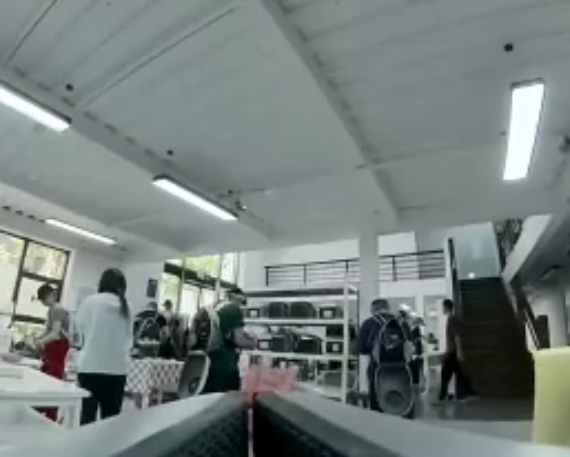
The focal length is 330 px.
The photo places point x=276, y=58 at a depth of 2.0 m.
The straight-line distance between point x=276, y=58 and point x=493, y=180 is 2.8 m.
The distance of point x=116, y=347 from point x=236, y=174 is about 2.1 m.
